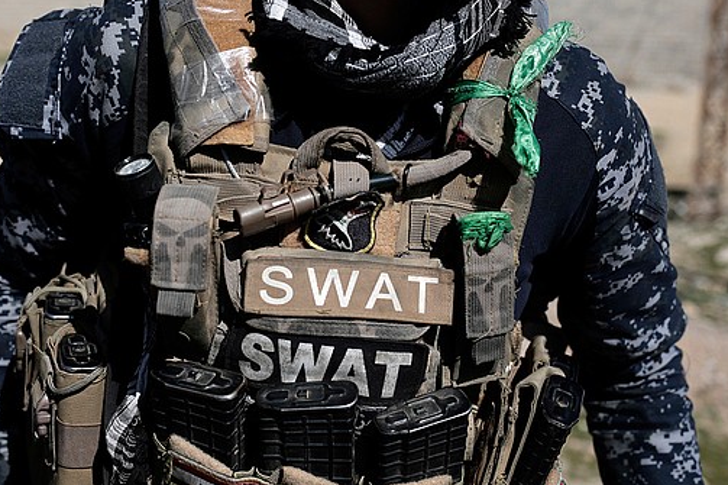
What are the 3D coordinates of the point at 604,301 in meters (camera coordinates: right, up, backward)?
(0.32, -0.08, -1.21)

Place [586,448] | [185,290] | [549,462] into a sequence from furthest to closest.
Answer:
[586,448], [549,462], [185,290]

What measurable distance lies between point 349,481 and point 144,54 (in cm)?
61

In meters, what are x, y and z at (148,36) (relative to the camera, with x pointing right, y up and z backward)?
(-0.28, 0.27, -1.18)

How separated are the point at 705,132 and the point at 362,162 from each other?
928cm

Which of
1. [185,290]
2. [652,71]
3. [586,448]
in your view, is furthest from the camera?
[652,71]

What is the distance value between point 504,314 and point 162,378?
42 cm

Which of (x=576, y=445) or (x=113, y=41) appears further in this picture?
(x=576, y=445)

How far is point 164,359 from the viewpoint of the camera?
3.72 feet

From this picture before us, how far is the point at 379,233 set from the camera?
113 cm

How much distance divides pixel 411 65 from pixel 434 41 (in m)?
0.04

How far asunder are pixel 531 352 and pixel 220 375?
43 cm

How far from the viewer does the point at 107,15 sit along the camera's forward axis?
1202 millimetres

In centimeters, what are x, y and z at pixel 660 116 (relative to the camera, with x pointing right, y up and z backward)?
(492, 209, -1496)

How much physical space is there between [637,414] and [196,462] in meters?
0.61

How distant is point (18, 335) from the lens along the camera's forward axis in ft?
4.35

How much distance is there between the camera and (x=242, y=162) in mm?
1119

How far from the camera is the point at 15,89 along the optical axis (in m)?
1.18

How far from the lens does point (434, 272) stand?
1.11m

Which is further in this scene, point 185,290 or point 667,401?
point 667,401

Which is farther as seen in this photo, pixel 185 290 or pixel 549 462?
pixel 549 462

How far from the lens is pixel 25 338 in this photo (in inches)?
51.9

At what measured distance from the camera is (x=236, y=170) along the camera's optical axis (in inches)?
43.8
